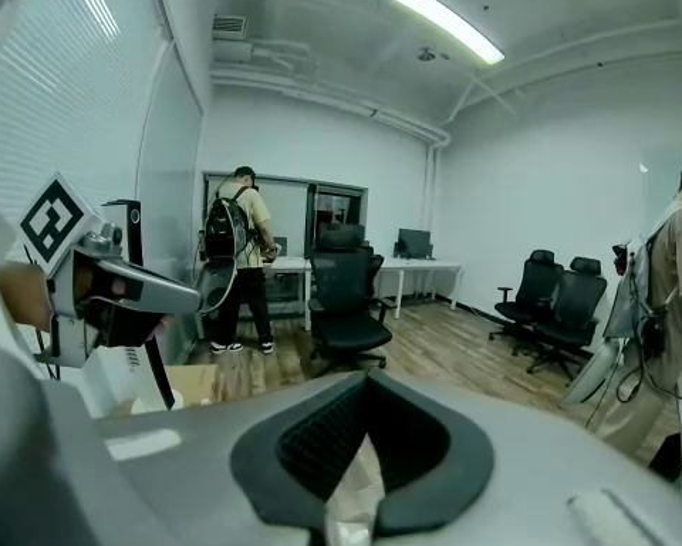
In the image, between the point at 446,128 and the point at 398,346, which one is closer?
the point at 398,346

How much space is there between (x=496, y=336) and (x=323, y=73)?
446.5 centimetres

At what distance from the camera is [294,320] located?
2.846 m

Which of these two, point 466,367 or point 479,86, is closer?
point 466,367

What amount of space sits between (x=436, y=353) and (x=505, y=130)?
10.907 feet

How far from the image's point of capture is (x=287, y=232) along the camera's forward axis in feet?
9.923

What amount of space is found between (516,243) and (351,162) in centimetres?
266.8

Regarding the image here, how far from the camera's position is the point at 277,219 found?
2.938 meters

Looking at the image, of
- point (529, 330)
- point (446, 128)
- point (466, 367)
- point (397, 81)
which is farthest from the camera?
point (446, 128)

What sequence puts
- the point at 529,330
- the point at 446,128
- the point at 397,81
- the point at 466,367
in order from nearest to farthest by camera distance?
the point at 466,367
the point at 529,330
the point at 397,81
the point at 446,128

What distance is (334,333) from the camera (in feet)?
5.071

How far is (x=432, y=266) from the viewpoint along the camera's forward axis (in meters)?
3.002

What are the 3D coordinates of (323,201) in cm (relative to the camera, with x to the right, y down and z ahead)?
(-28.3, -109.5, 322.1)

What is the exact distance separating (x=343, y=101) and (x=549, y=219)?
312.7cm

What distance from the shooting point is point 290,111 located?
102.77 inches

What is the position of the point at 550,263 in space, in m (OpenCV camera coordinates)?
(2.495, -0.101, 1.908)

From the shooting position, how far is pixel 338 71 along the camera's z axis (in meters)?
2.499

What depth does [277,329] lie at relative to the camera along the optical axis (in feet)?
8.431

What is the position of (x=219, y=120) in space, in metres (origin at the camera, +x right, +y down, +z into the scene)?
(-1.630, -1.965, 2.314)

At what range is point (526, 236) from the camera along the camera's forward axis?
2246 mm

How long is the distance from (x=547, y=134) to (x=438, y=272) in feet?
9.373

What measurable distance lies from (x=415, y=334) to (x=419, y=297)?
1568 mm

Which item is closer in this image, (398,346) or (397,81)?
(398,346)
